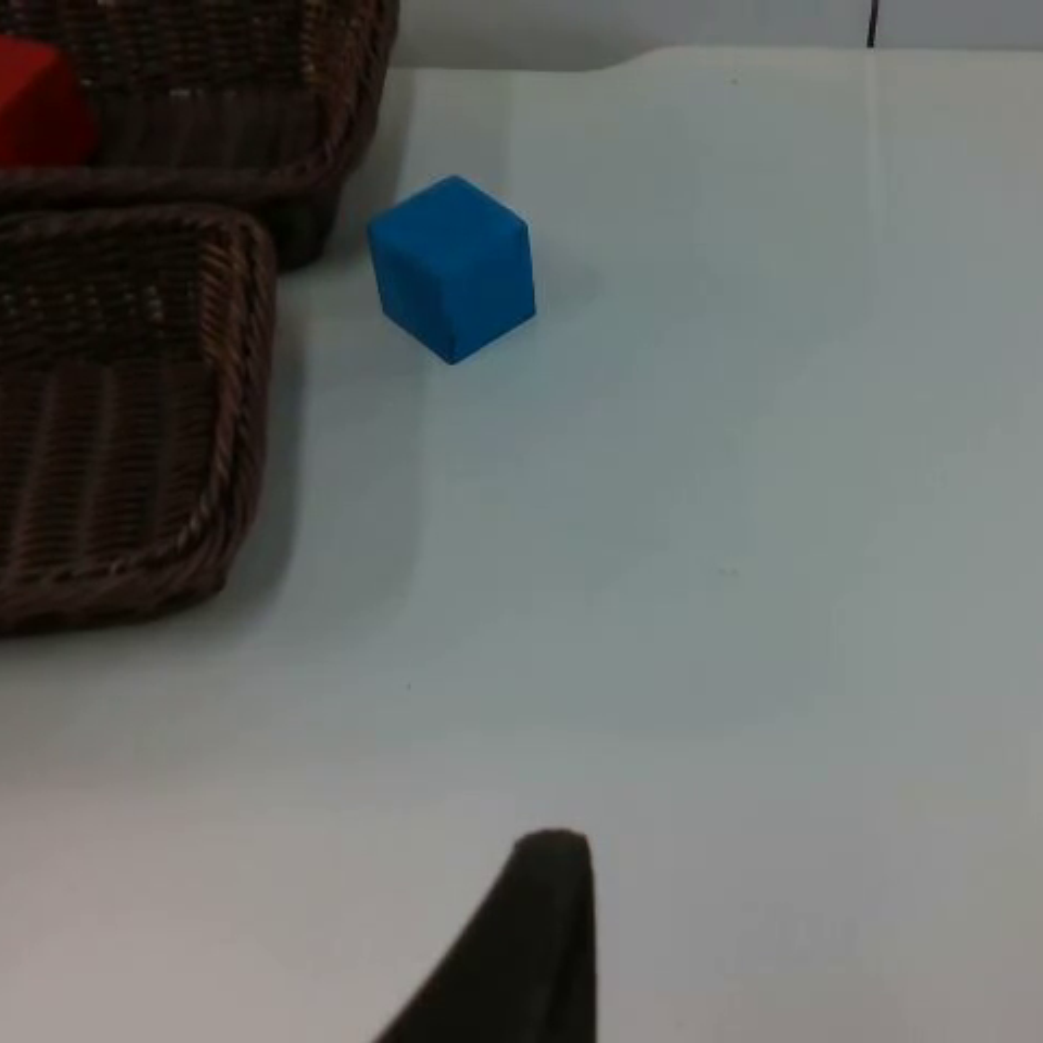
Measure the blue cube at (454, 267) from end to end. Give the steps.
Physical size ≈ 6.6 cm
Edge pixels: (416, 197), (493, 338)
Apparent size = √((493 − 416)² + (338 − 197)²) = 161 px
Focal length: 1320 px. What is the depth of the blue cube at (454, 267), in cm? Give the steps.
Distance from the camera = focal length × physical size / apparent size = 1320 × 6.6 / 161 = 54.1 cm
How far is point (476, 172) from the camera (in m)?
0.66
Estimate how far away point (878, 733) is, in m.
0.45
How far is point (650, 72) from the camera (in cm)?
71.6
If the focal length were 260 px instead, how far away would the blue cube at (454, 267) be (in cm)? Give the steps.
Distance from the camera = focal length × physical size / apparent size = 260 × 6.6 / 161 = 10.7 cm
